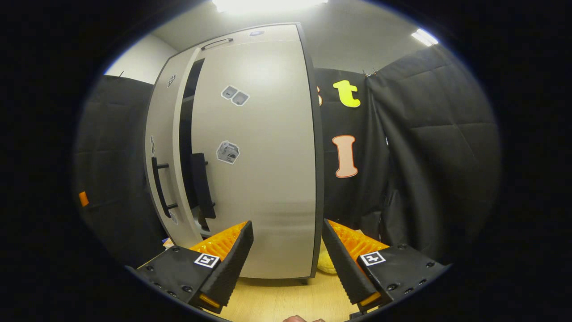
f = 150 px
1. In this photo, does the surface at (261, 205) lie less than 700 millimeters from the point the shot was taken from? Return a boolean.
true
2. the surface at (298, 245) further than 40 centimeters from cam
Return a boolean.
false
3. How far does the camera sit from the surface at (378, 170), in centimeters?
approx. 83.3 centimeters
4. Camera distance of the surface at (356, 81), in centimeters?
approx. 87.4 centimeters
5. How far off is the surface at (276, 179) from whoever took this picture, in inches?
approx. 10.7 inches
